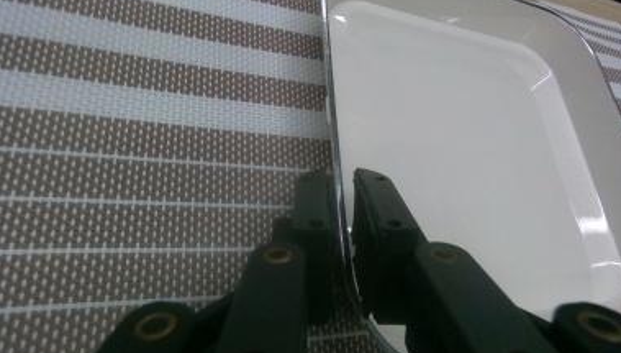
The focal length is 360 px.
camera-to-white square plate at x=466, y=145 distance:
5.8in
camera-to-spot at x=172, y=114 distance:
4.2in
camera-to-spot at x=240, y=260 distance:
3.9in
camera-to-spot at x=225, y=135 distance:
4.4in
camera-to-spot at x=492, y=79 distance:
6.8in
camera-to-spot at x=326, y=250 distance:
2.8in
